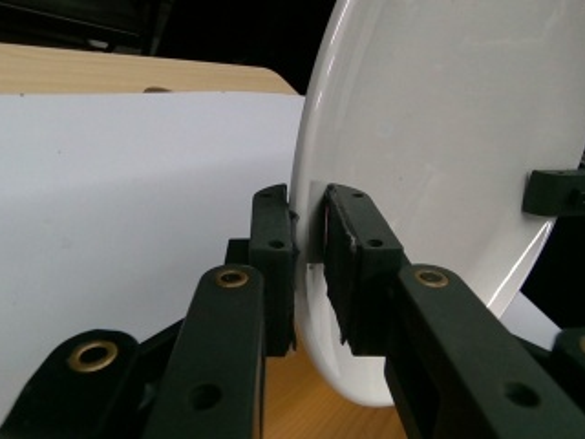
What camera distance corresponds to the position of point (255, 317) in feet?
0.207

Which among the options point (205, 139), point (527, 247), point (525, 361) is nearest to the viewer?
point (525, 361)

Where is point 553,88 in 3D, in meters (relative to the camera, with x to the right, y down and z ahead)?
(0.127, -0.064, 0.196)

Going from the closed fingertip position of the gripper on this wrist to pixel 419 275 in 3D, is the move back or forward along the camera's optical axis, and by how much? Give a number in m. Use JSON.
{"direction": "back", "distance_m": 0.037}

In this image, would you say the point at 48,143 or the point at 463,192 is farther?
the point at 48,143

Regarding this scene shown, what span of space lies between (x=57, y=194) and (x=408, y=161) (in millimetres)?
215

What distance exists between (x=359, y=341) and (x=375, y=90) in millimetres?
77

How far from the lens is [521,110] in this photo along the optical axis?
0.195 m

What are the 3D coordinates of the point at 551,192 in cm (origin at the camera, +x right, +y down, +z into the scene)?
(13.0, -1.3, 20.1)

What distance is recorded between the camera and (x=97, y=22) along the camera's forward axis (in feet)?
2.979

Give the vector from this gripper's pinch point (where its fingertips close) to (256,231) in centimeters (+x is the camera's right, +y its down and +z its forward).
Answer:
(-1.5, 0.1, -2.4)

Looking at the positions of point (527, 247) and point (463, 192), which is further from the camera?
point (527, 247)

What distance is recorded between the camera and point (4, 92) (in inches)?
12.23

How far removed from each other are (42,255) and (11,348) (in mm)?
55

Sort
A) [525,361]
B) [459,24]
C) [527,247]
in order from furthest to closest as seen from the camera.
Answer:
[527,247] > [459,24] > [525,361]

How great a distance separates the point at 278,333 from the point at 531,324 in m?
0.446

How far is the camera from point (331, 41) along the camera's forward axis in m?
0.093

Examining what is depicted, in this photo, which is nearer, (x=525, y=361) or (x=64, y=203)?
(x=525, y=361)

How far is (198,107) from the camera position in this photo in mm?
396

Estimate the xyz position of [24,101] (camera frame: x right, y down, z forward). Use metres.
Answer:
(-0.197, -0.087, 0.285)

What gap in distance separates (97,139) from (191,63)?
0.825 feet

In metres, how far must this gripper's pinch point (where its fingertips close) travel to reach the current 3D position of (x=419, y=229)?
0.082

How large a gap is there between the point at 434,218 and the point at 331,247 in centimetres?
10.3

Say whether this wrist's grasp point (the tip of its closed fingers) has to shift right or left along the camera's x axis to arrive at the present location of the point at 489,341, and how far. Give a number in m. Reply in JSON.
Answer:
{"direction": "right", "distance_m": 0.022}

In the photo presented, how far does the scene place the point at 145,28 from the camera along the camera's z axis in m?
1.003

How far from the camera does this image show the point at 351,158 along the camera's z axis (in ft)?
0.406

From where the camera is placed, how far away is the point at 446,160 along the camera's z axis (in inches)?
7.01
